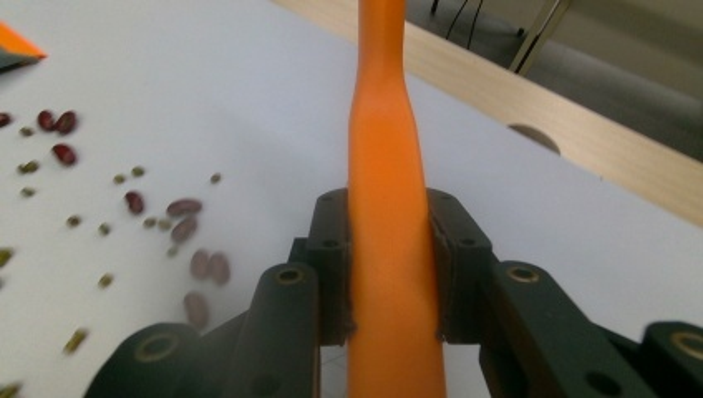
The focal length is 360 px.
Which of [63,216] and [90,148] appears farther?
[90,148]

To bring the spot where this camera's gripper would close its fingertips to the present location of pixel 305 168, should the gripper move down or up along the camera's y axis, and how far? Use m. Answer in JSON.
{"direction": "up", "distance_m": 0.024}

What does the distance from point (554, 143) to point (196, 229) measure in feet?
0.865

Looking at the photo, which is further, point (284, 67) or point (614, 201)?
point (284, 67)

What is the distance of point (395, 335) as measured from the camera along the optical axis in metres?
0.076

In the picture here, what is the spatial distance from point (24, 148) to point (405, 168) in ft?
0.728

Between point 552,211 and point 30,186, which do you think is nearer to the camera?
point 30,186

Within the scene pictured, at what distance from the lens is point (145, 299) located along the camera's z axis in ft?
0.518

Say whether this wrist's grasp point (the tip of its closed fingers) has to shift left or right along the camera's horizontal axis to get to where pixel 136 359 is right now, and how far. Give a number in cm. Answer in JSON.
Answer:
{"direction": "left", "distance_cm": 4.2}

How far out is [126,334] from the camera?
14.9 cm

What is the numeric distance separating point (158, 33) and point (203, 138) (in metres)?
0.115

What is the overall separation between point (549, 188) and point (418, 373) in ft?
0.634

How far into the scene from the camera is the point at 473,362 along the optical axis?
160 millimetres

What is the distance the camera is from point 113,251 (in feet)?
0.552

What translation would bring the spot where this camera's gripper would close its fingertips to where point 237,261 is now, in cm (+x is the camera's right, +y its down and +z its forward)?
(-6.3, 2.4, 6.1)

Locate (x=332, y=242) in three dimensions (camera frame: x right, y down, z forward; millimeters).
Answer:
(-4, 10, 78)

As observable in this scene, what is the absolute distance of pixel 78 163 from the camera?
193 millimetres

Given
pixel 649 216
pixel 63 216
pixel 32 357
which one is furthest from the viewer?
pixel 649 216

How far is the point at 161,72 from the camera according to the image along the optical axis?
24.3 cm

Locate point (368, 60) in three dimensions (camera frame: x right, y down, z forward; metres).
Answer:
(0.005, -0.035, 0.091)

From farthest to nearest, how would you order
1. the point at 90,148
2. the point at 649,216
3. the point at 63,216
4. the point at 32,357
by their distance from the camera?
the point at 649,216 → the point at 90,148 → the point at 63,216 → the point at 32,357

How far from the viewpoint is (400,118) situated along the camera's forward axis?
86 mm

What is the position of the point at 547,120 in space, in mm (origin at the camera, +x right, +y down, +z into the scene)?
(163, -65, 297)

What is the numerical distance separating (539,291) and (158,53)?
281 mm

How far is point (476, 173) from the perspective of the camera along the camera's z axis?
225 millimetres

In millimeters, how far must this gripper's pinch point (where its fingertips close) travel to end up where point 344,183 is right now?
98

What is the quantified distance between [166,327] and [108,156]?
0.579 ft
